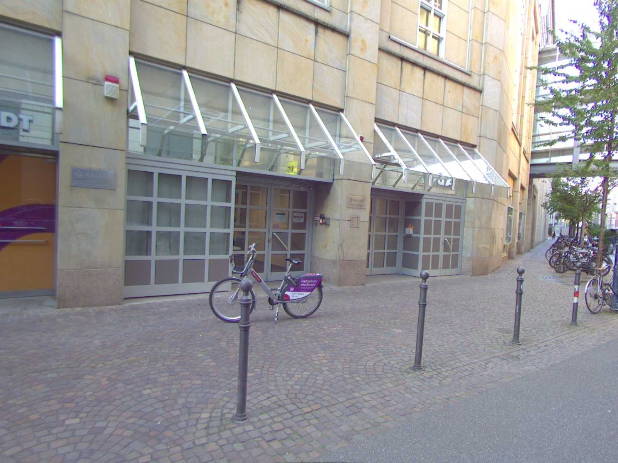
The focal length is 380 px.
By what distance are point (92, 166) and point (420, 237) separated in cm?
824

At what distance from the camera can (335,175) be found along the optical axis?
8.79m

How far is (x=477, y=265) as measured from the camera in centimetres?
1185

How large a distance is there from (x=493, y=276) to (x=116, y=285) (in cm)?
1004

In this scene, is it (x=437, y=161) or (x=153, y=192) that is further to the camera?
(x=437, y=161)

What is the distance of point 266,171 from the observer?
9520mm

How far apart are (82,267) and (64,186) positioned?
3.83ft

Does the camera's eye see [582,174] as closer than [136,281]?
No

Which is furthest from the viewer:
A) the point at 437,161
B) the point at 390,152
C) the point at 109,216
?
the point at 437,161

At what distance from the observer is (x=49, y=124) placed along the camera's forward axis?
15.3 feet

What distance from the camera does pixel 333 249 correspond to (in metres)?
8.73

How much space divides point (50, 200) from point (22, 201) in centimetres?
41

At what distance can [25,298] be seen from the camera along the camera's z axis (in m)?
6.13

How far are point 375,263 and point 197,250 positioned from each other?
6389 mm

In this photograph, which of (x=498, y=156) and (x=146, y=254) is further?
(x=498, y=156)

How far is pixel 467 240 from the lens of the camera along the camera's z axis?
38.2ft

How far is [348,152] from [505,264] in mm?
9439

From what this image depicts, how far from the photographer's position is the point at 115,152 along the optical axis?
602cm

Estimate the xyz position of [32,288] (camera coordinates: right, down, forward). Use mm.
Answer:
(-4541, 898, 6431)

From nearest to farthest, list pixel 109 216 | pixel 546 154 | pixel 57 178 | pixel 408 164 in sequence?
pixel 57 178
pixel 109 216
pixel 408 164
pixel 546 154

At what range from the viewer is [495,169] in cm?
1272

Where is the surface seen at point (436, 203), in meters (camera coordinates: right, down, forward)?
(3.76, -0.78, 11.05)

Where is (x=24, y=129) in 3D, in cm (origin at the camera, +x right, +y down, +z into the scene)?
(-410, -142, 566)
